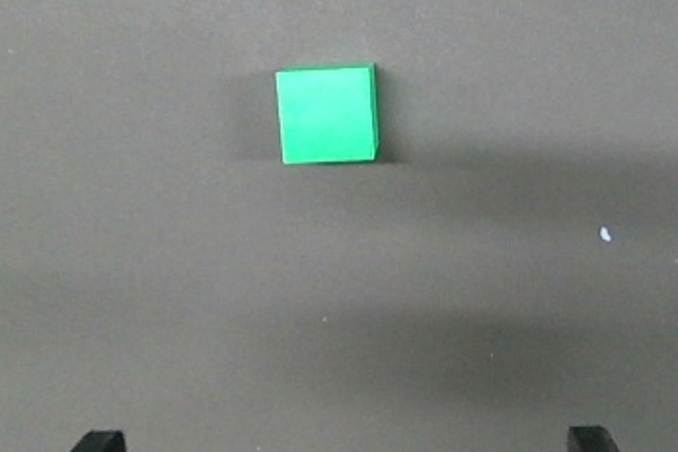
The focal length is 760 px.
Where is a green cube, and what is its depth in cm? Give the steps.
Location: (328, 115)
Endpoints: (278, 116), (375, 112)
Size in pixels = sqrt((375 - 278)^2 + (116 - 112)^2) = 97 px
Physical size ≈ 3.7 cm
Distance = focal length * physical size / size in pixels = 760 * 3.7 / 97 = 29.0 cm
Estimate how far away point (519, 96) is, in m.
0.314
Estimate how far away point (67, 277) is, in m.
0.337
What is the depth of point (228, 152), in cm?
32.3
